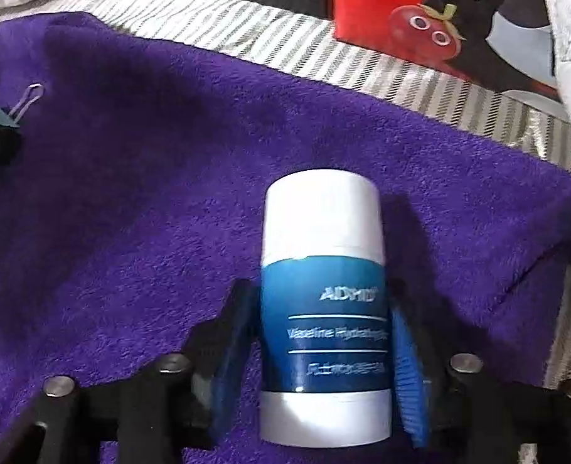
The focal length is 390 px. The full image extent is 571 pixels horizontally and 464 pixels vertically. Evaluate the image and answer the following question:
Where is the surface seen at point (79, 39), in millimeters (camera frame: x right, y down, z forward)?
(-104, -90, 152)

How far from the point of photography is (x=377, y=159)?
0.120m

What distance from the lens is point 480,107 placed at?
154 millimetres

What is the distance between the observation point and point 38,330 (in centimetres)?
13.4

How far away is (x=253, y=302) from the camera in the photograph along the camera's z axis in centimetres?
10.4

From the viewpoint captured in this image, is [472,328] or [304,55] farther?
[304,55]

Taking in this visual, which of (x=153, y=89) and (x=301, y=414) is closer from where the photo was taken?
(x=301, y=414)

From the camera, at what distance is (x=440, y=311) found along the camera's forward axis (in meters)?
0.118

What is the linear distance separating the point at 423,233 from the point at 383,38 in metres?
0.095

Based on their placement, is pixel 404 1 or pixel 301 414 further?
pixel 404 1

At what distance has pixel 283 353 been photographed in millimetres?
92

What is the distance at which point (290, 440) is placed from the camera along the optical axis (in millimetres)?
84

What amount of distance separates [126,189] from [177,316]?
59 millimetres

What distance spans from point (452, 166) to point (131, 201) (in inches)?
4.80

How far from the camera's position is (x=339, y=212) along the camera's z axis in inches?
3.95

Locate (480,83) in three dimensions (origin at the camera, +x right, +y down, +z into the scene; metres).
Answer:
(0.087, -0.065, 0.147)

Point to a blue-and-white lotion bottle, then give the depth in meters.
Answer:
[324,317], 0.090 meters

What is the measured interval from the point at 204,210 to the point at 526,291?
0.114 metres
